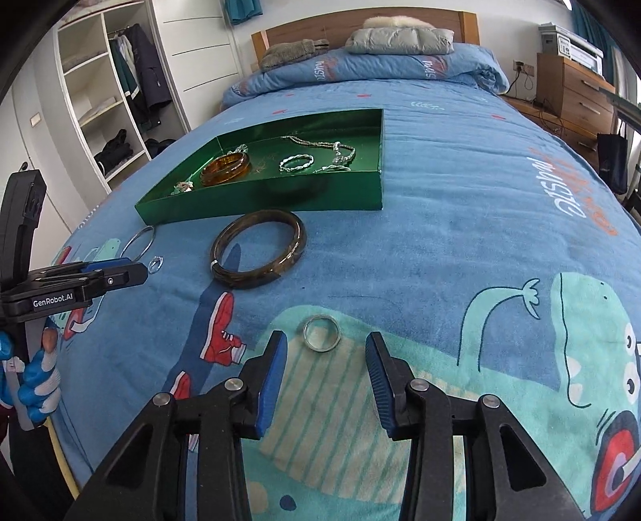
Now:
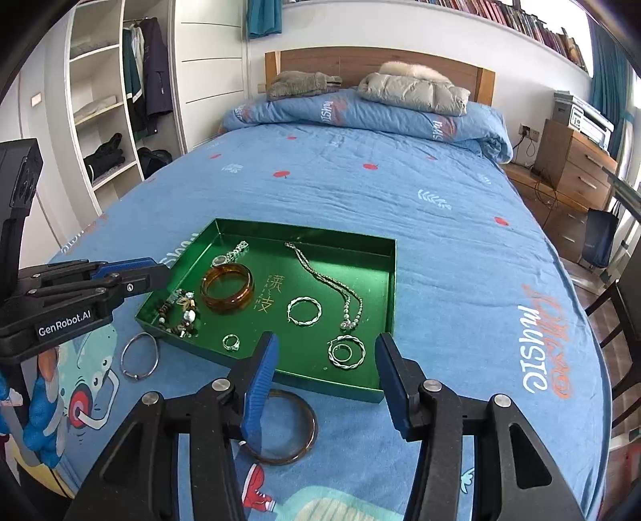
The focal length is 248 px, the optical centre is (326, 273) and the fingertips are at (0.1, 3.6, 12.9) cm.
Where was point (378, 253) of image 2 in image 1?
[370, 126]
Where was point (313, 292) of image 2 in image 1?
[305, 153]
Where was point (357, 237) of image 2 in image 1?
[347, 113]
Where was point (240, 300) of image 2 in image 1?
[235, 172]
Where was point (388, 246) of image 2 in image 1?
[378, 116]
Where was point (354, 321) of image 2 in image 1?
[346, 158]
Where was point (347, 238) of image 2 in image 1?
[338, 118]
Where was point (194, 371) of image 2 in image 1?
[185, 231]
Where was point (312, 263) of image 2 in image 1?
[306, 141]
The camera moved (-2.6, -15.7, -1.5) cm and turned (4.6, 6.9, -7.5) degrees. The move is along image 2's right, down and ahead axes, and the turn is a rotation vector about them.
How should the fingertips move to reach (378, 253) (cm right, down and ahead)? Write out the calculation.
Match in image 1: (370, 126)
Lens distortion: too large to triangulate
Estimated depth ≈ 35.9 cm
Right of the camera ≈ 7.7 cm
Down from the camera ≈ -3.0 cm
Offset = (right, down, depth) − fingertips = (7.7, -3.0, 35.9) − (0.1, 3.6, 12.9) = (7.6, -6.6, 23.0) cm
If I closed now, would that point be between the fingertips? no
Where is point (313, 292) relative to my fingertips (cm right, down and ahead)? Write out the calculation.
Match in image 1: (305, 153)
Lens distortion: too large to triangulate
Estimated depth ≈ 31.3 cm
Right of the camera = (x − centre x) × depth ÷ focal length = (313 − 326) × 31.3 ÷ 248 = -1.6 cm
Down from the camera = (y − centre y) × depth ÷ focal length = (292 − 273) × 31.3 ÷ 248 = 2.4 cm
Offset = (right, down, depth) − fingertips = (-1.6, 2.4, 31.3) − (0.1, 3.6, 12.9) = (-1.7, -1.2, 18.4) cm
If I closed now, would that point be between the fingertips? no
